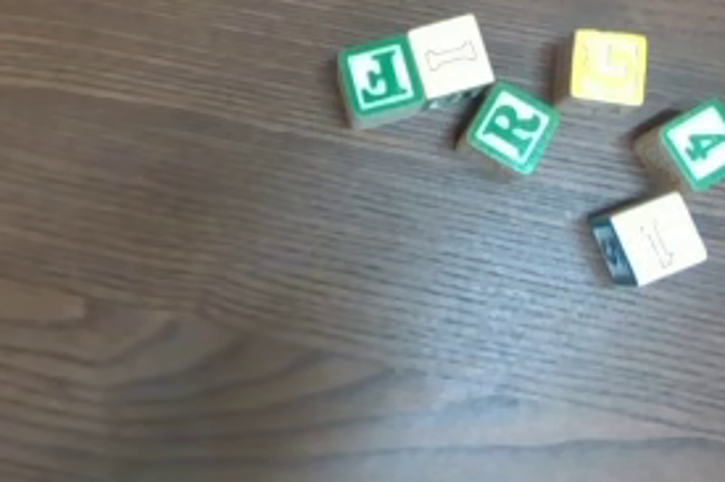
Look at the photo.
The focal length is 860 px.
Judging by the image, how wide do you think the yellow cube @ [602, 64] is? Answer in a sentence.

The true width of the yellow cube @ [602, 64] is 3.5cm.

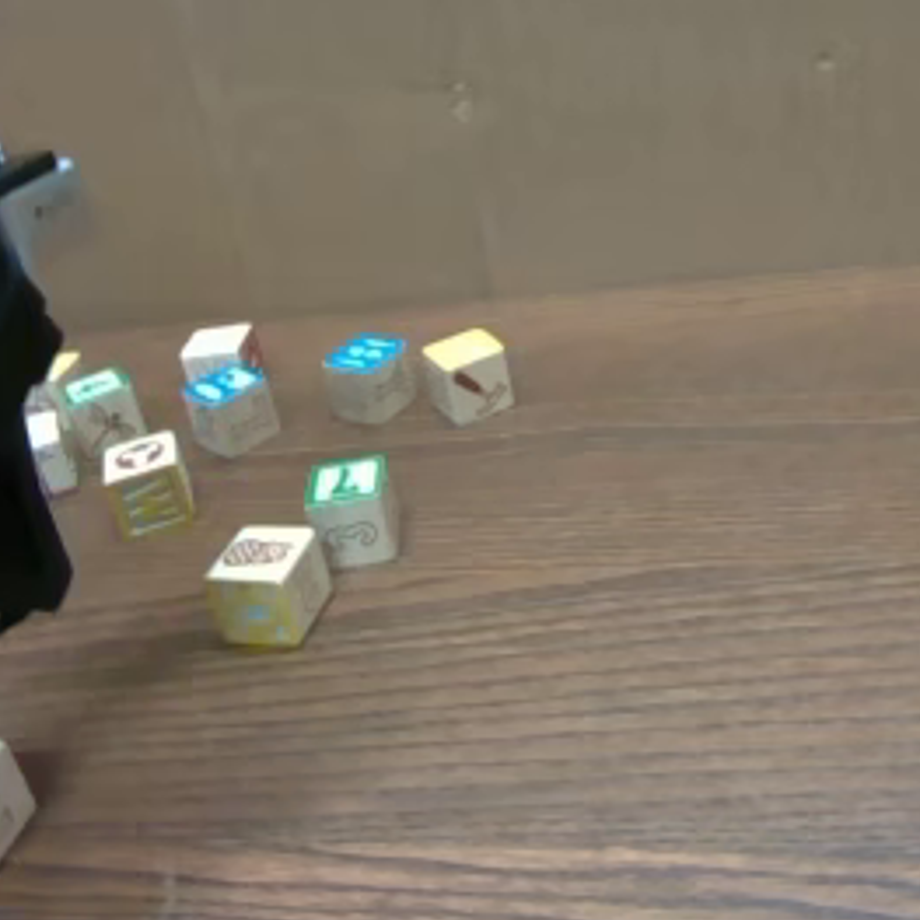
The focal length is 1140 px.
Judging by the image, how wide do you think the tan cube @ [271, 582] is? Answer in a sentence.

The true width of the tan cube @ [271, 582] is 4.3cm.

